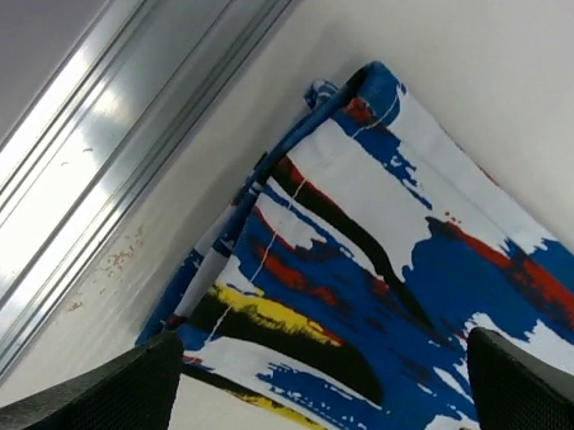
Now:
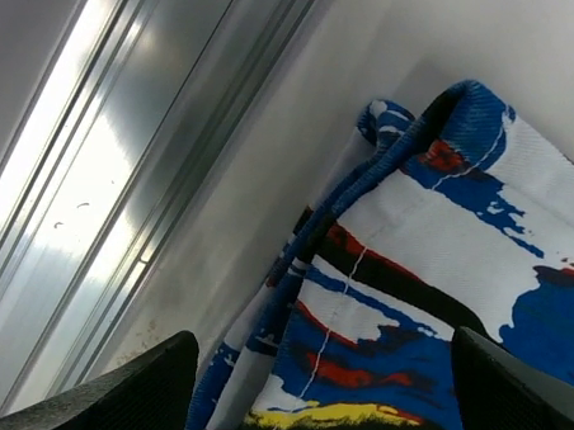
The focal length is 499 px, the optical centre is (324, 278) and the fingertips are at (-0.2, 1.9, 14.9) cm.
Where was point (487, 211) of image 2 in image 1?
[390, 163]
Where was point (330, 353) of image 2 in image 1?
[275, 250]
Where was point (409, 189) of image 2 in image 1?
[337, 135]
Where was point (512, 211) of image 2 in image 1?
[407, 165]
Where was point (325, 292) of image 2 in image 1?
[275, 204]
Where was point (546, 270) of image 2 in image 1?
[434, 222]
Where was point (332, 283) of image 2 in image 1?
[279, 199]
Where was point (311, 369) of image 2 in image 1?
[260, 259]
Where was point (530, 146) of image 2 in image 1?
[416, 113]
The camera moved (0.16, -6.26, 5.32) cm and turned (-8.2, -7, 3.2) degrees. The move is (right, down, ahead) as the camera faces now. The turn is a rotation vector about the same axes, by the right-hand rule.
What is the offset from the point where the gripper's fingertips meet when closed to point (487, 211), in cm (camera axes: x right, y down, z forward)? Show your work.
Match in image 1: (390, 163)
Lens distortion: small
With the camera's turn undone = (390, 163) rotated by (8.2, 7, -3.2) degrees = (449, 75)
Disparity in y = 75 - 211 = -136 px
Pixels from centre = 75 - 278 = -203 px
Depth = (focal length * move down - pixels from centre * move ahead) / disparity = (499 * (-6.26) - (-203) * 5.32) / (-136) = (-3123.74 - (-1079.96)) / (-136) = -2043.78 / (-136) = 15.0 cm
Right of the camera = (x - centre x) * depth / focal length = (487 - 324) * 15.0 / 499 = 4.9 cm
Down from the camera = (y - centre y) * depth / focal length = (211 - 278) * 15.0 / 499 = -2.0 cm
Offset = (right, down, depth) - fingertips = (4.9, -2.0, 15.0) - (-0.2, 1.9, 14.9) = (5.1, -3.9, 0.1) cm
Between the fingers? no
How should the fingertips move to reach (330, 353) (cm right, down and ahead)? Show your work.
Match in image 1: (275, 250)
Lens distortion: small
With the camera's turn undone = (275, 250) rotated by (8.2, 7, -3.2) degrees = (332, 179)
Disparity in y = 179 - 353 = -174 px
Pixels from centre = 179 - 278 = -99 px
Depth = (focal length * move down - pixels from centre * move ahead) / disparity = (499 * (-6.26) - (-99) * 5.32) / (-174) = (-3123.74 - (-526.68)) / (-174) = -2597.06 / (-174) = 14.9 cm
Right of the camera = (x - centre x) * depth / focal length = (330 - 324) * 14.9 / 499 = 0.2 cm
Down from the camera = (y - centre y) * depth / focal length = (353 - 278) * 14.9 / 499 = 2.2 cm
Offset = (right, down, depth) - fingertips = (0.2, 2.2, 14.9) - (-0.2, 1.9, 14.9) = (0.4, 0.3, 0.0) cm
Between the fingers? yes
